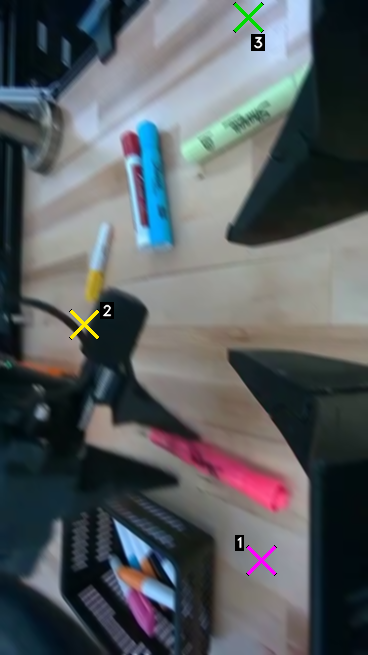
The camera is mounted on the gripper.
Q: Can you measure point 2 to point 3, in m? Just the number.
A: 0.316
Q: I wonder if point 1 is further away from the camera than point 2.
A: No
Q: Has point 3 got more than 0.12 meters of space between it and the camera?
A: Yes
